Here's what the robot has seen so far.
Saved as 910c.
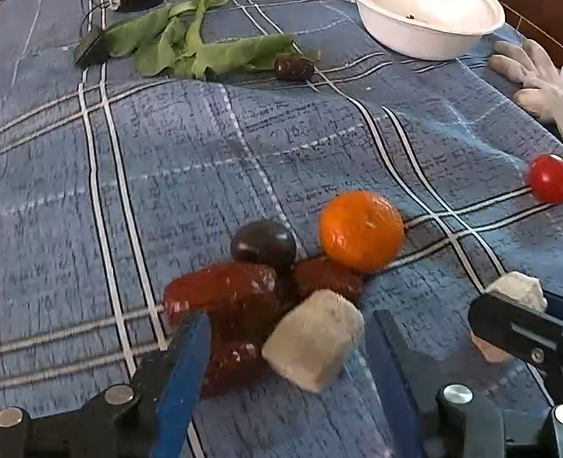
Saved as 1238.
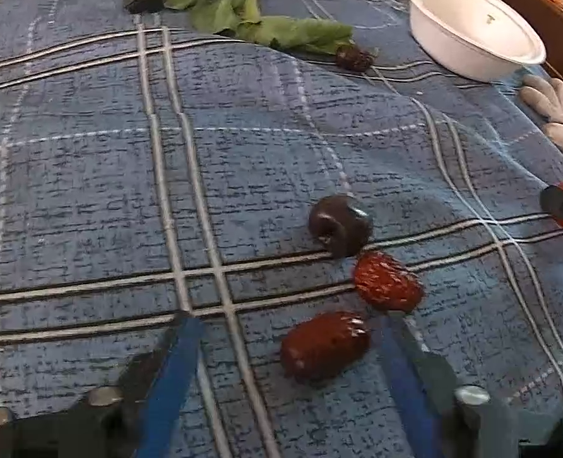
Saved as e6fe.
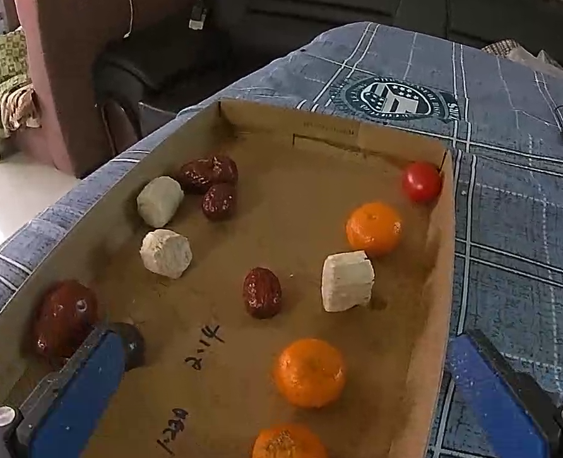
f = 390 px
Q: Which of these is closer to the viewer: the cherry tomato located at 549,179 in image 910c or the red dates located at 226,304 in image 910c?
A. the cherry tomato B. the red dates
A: B. the red dates
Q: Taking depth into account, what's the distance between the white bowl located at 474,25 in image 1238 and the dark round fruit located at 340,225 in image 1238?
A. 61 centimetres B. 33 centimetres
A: B. 33 centimetres
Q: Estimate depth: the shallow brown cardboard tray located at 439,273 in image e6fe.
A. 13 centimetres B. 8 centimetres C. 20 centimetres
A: C. 20 centimetres
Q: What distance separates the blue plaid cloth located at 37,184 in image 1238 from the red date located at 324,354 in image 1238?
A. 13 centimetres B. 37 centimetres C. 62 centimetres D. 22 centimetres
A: A. 13 centimetres
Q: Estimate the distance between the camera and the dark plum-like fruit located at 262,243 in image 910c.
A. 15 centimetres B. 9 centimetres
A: A. 15 centimetres
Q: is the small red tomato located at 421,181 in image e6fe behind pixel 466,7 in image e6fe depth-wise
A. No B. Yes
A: A. No
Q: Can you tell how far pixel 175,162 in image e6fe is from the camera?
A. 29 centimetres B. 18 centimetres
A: A. 29 centimetres
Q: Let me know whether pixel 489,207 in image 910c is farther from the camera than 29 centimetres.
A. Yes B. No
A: B. No
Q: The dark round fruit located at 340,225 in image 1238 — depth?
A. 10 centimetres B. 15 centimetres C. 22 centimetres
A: B. 15 centimetres
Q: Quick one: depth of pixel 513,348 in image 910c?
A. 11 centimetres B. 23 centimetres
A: A. 11 centimetres
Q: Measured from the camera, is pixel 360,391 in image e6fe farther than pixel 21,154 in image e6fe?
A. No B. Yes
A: A. No
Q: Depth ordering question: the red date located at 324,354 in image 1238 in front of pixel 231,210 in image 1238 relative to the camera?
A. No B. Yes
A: B. Yes
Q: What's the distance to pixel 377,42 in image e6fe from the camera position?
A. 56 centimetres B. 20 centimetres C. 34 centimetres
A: A. 56 centimetres
